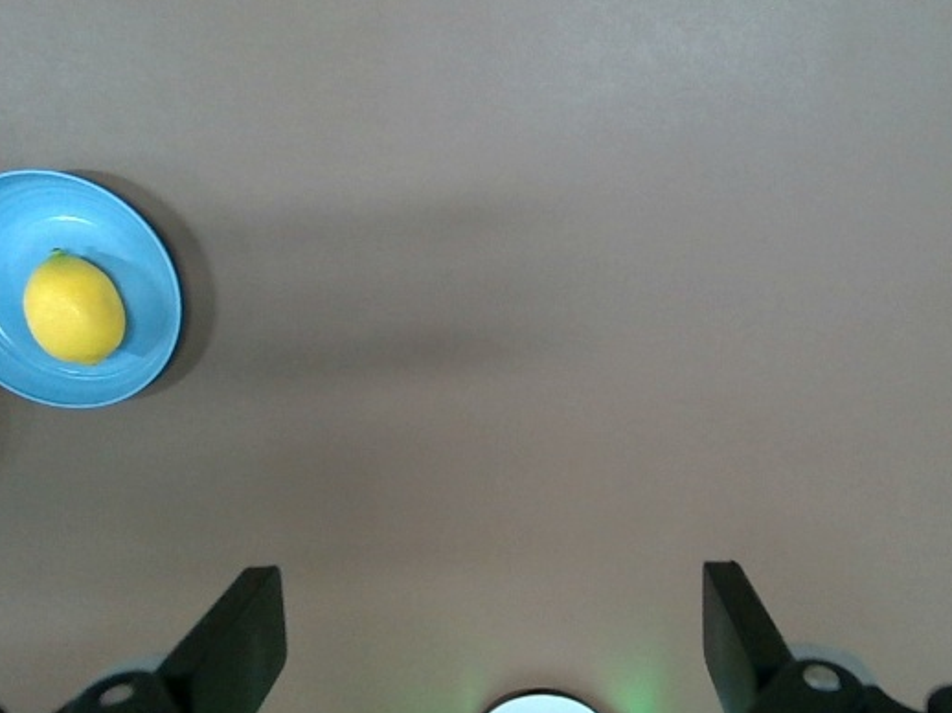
Q1. Compared to 3.7 centimetres, is the lemon at (74,311) wider? True or false?
A1. true

Q2. What depth would a depth sensor at the camera report for the blue plate at (59,210)? Report lengths in centimeters. Roughly is fine.
A2. About 56 centimetres.

Q3. Calculate the distance from the lemon at (74,311) to the blue plate at (59,210). Report lengths in centimeters. Roughly is fine.
A3. Straight line: 9 centimetres.

